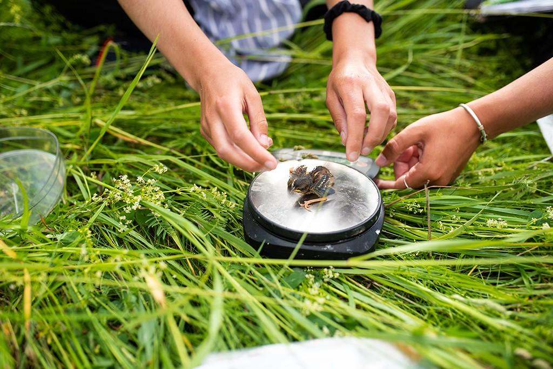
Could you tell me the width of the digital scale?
My estimate is 0.136 m.

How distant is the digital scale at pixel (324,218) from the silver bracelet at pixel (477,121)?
0.220 m or so.

